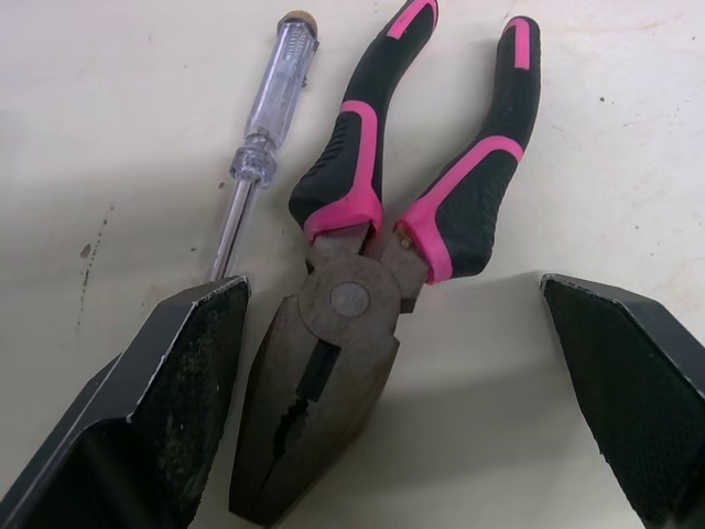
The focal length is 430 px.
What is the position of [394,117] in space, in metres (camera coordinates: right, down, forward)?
(0.013, -0.045, 0.131)

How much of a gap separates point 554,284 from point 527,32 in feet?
0.245

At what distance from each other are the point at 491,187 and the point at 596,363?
0.140ft

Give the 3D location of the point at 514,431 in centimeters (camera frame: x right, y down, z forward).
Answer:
(3.4, 3.5, 9.0)

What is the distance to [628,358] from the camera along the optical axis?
2.73 inches

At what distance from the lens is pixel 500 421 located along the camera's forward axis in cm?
9.1

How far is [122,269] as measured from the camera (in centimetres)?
11.1

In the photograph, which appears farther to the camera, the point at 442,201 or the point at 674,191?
the point at 674,191

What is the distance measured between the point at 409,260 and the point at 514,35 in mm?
78

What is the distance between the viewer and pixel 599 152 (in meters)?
0.126

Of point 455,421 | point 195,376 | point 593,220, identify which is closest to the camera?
point 195,376

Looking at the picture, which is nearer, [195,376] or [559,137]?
[195,376]

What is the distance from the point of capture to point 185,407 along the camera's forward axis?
0.066 metres

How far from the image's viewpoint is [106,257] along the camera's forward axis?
11.3 centimetres

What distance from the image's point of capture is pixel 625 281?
106 mm

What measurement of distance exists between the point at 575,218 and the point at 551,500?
0.070 metres

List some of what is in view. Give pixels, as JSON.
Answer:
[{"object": "clear-handled screwdriver", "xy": [264, 121]}]

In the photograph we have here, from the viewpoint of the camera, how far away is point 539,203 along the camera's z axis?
11.7 centimetres
